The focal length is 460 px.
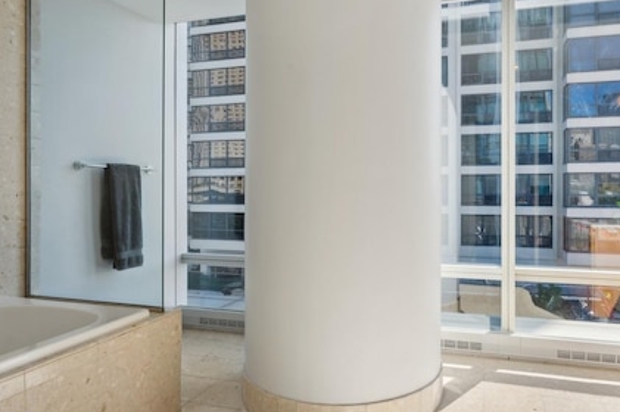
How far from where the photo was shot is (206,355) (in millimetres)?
3208

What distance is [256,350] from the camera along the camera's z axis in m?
2.35

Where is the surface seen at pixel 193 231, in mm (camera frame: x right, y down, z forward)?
(-955, 207, 3959)

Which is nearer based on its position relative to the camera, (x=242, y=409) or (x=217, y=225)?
(x=242, y=409)

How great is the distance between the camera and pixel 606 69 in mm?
2651

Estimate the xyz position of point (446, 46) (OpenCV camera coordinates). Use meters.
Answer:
(0.94, -1.09, 3.00)

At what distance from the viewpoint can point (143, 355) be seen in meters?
2.21

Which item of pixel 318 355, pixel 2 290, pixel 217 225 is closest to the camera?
pixel 318 355

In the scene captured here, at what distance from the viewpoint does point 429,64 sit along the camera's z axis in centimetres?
219

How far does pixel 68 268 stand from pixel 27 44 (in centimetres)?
130

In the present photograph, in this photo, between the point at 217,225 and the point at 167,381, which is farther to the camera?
the point at 217,225

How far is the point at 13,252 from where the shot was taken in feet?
8.93

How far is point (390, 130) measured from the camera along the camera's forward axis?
6.81 feet

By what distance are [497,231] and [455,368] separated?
3.03 feet

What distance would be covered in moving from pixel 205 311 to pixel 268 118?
2114 mm

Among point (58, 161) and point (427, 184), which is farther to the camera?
point (58, 161)

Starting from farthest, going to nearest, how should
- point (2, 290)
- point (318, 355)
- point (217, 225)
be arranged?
point (217, 225), point (2, 290), point (318, 355)

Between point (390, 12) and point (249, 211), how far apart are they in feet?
3.82

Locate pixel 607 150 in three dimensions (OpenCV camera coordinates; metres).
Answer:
(1.87, -0.35, 2.69)

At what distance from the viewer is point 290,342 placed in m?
2.20

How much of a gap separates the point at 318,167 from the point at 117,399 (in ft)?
4.28

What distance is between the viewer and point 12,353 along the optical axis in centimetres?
178

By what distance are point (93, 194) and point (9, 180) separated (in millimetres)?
421
